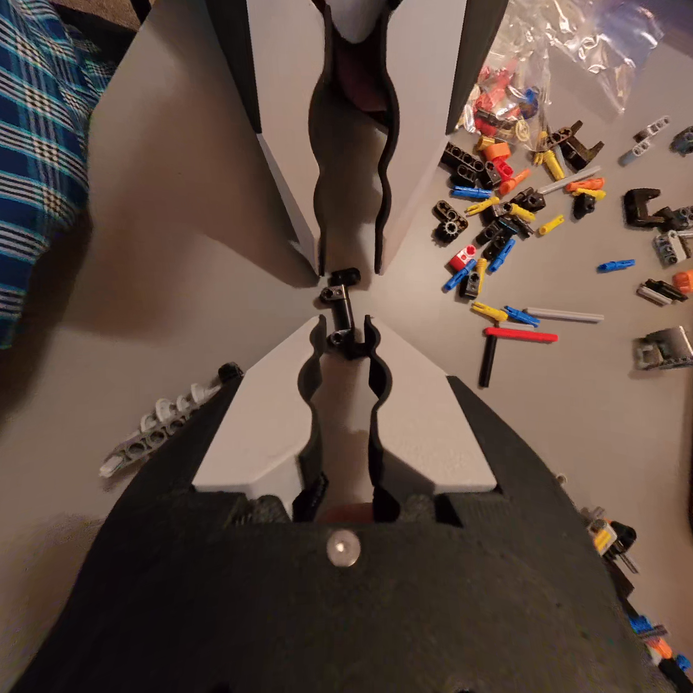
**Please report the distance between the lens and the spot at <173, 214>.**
6.0 in

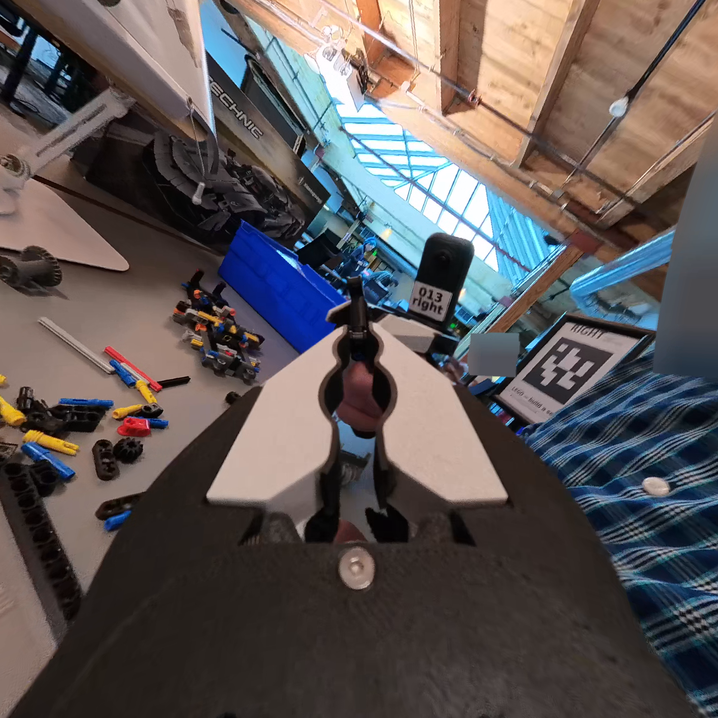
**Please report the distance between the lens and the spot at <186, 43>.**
12.2 in

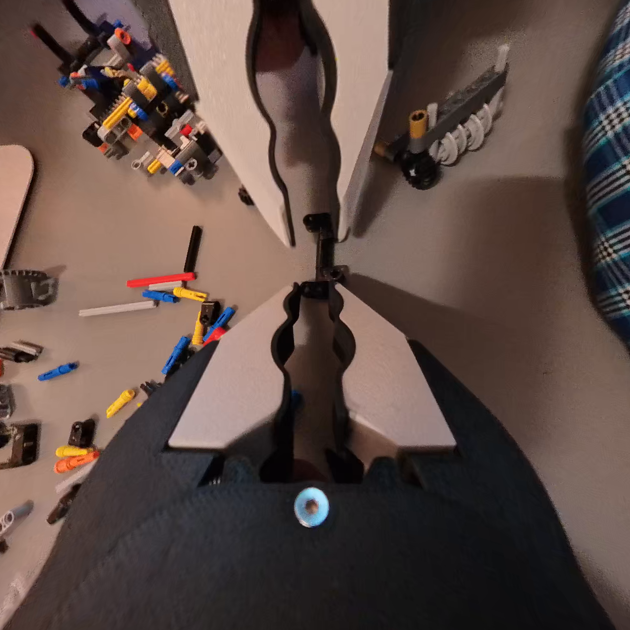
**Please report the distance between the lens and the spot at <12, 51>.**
10.1 in

